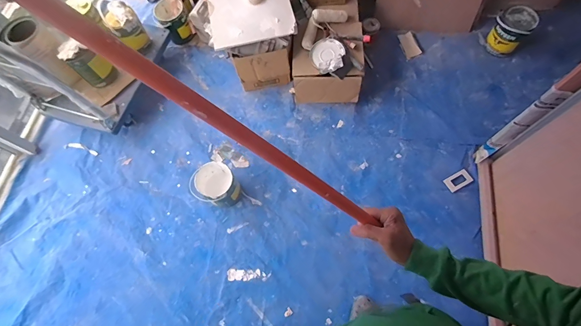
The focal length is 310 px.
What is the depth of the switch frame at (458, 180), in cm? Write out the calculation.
Endpoints: (447, 187), (469, 174)
Real size ≈ 12.8 cm
Apparent size = √((469 - 447)² + (187 - 174)²) = 26 px
Depth = focal length × real size / apparent size = 310 × 12.8 / 26 = 152.6 cm
